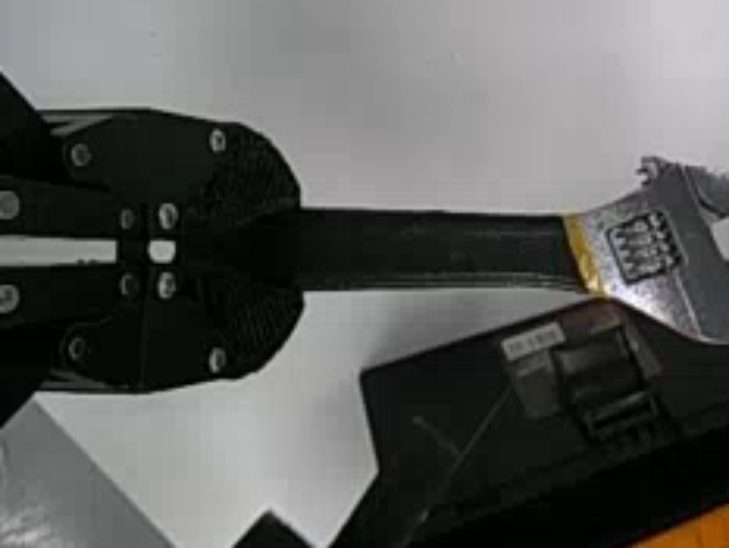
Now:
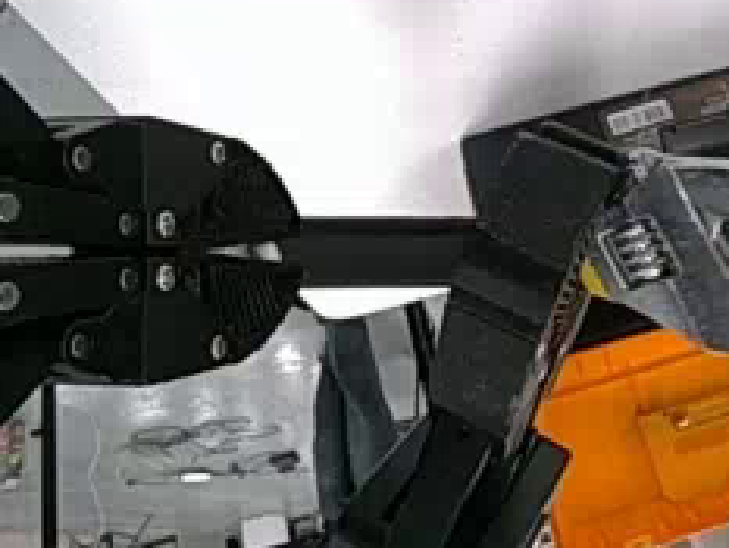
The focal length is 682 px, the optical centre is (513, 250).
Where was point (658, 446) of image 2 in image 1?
out of view
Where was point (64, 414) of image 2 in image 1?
out of view
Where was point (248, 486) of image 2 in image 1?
out of view
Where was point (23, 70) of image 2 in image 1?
out of view
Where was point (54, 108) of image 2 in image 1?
out of view
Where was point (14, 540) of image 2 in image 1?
out of view
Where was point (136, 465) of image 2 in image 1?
out of view
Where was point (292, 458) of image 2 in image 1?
out of view
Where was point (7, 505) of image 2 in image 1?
out of view
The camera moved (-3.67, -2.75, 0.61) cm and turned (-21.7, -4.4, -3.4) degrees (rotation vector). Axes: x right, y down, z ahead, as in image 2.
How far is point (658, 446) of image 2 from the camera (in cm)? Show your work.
Same point in image 1: out of view, so can't triangulate
Depth by eye: about 61.3 cm
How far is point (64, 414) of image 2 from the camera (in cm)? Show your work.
Same point in image 1: out of view, so can't triangulate
Depth by eye: about 301.2 cm
